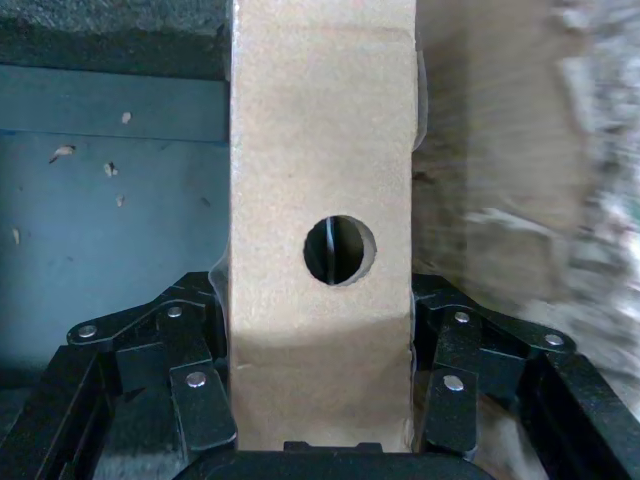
Pixel (343, 89): less than 5 cm from camera? True or false? -> false
What is the distance between pixel (217, 120) and pixel (343, 89), measured point to point, in centimeters? -> 18.9 cm
Estimate the true distance between pixel (152, 187) and pixel (169, 140). (in centimeters) -> 3.5 cm
Tell me the distance between pixel (170, 87) and pixel (187, 132). (in centimeters) -> 3.0 cm
Estimate the camera's range to pixel (169, 140). (in centimeters) -> 28.1 cm
From the camera, how far is pixel (217, 120), in centimeters? -> 28.6 cm
How far into the scene is pixel (187, 132), counting from the camera, in centimeters? -> 28.2 cm
